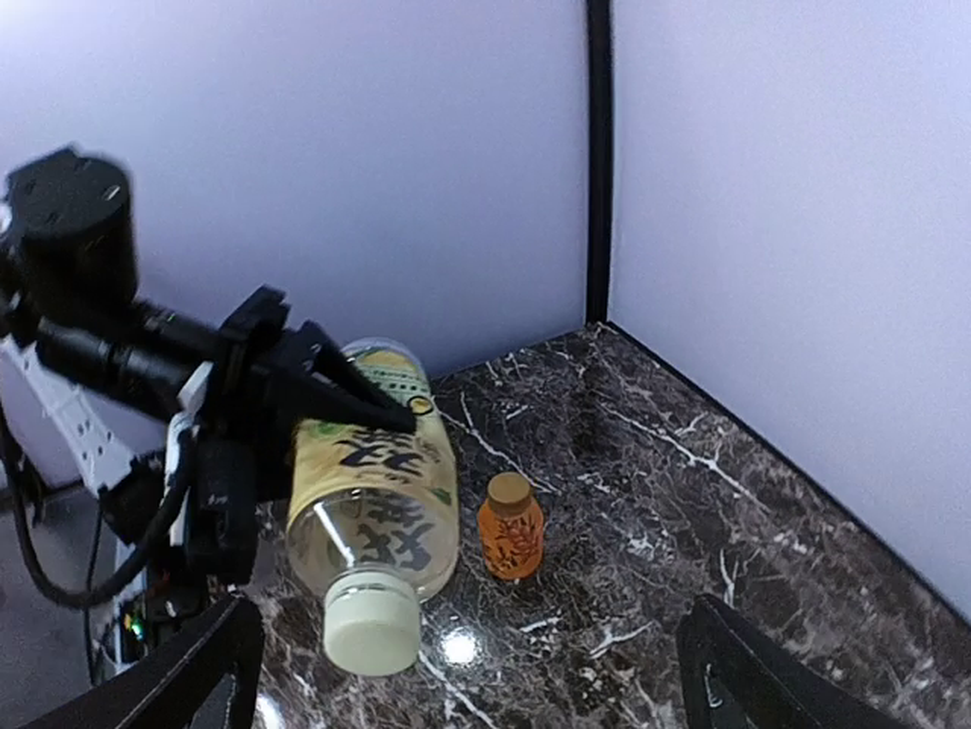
Can you work out the 3D position of the orange bottle relative to the camera? Please use x right, y down, z forward and give the numbers in inches. (1.4, 5.4, 18.0)
